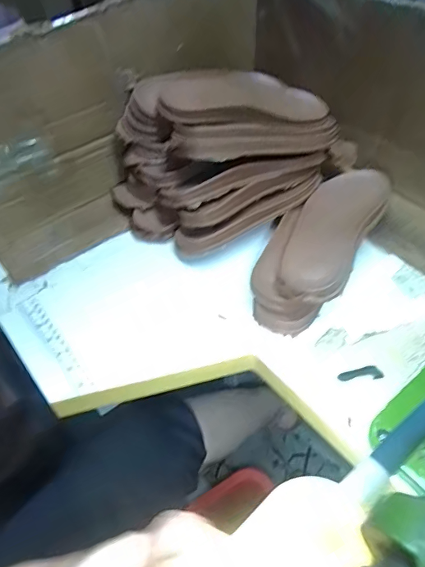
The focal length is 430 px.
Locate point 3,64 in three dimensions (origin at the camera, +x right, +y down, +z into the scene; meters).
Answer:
(-0.261, -0.274, 0.538)

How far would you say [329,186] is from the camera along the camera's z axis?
61.3 centimetres

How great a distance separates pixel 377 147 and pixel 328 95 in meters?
0.127

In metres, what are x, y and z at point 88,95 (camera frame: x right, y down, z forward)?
(-0.180, -0.273, 0.627)

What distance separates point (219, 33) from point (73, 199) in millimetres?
335

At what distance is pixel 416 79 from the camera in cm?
57.6

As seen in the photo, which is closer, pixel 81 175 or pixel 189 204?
pixel 189 204

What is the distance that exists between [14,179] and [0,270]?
5.19 inches

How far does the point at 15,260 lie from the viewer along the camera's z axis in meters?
0.606

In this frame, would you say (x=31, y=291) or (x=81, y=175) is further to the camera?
(x=81, y=175)

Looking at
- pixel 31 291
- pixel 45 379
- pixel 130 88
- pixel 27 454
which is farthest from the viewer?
pixel 27 454

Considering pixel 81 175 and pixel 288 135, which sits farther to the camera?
pixel 81 175

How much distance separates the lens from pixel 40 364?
0.497 metres

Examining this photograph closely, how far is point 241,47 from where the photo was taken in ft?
2.205

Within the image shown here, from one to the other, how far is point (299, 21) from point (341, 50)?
74 millimetres

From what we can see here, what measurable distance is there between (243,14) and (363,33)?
0.175m

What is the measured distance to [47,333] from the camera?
1.724ft

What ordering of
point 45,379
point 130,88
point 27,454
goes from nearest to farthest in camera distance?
point 45,379 < point 130,88 < point 27,454

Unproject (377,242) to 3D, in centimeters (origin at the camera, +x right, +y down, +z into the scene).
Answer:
(24.2, -6.0, 63.3)

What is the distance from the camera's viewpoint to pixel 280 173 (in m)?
0.597

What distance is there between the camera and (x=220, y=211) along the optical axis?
0.564 meters

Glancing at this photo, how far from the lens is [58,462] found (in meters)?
1.022

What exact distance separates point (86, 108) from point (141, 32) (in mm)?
131
